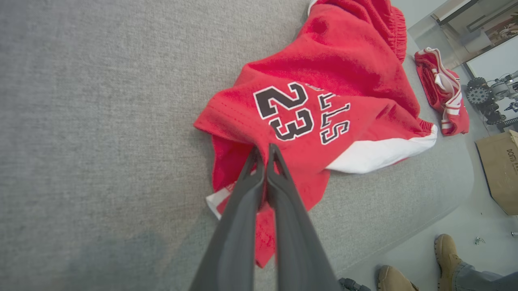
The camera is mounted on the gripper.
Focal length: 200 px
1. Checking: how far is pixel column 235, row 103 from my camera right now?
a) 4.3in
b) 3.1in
a
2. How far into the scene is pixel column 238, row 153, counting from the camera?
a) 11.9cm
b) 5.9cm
a
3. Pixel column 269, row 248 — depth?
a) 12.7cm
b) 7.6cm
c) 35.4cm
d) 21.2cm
a
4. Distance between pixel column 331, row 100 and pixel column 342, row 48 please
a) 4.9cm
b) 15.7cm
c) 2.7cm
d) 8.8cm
a
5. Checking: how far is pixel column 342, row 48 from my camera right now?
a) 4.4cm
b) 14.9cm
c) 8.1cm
b
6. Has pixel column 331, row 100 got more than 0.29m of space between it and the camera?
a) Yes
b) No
b
